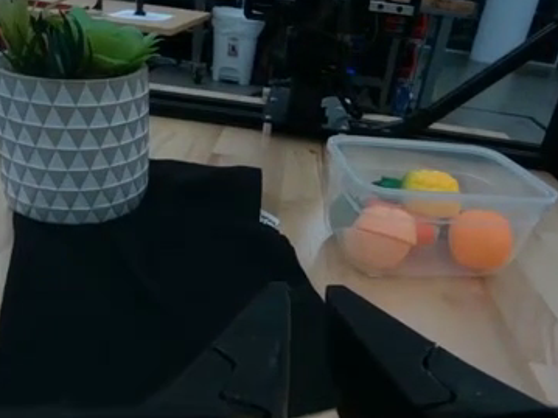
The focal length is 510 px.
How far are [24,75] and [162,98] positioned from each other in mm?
418

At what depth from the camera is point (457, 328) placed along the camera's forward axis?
37.6cm

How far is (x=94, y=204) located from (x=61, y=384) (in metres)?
0.199

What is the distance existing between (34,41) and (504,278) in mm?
442

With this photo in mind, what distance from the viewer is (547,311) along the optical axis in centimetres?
41.6

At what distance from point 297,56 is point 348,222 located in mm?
351

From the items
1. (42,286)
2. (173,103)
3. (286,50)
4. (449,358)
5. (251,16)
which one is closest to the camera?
(449,358)

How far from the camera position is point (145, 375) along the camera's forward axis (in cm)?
28.3

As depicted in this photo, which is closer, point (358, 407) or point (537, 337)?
point (358, 407)

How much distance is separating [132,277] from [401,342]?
0.313 metres

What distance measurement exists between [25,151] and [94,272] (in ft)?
0.430

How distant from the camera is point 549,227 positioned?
22.40 inches

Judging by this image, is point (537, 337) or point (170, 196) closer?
point (537, 337)

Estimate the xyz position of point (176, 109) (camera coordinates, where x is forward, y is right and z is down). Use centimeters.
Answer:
(76.9, -15.7, -15.1)

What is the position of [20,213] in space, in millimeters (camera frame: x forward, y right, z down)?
(443, -232, 4)

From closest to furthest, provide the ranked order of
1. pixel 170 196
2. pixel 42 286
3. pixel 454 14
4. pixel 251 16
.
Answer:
1. pixel 42 286
2. pixel 170 196
3. pixel 251 16
4. pixel 454 14

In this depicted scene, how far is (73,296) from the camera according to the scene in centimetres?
33.1

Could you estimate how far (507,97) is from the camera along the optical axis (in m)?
5.076

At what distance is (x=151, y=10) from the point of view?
2.817 meters

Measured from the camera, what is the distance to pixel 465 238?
41.5 centimetres

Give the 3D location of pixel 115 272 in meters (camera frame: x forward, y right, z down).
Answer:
(0.361, -0.119, 0.047)

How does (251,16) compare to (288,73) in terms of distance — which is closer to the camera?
(251,16)

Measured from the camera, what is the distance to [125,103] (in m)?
0.420
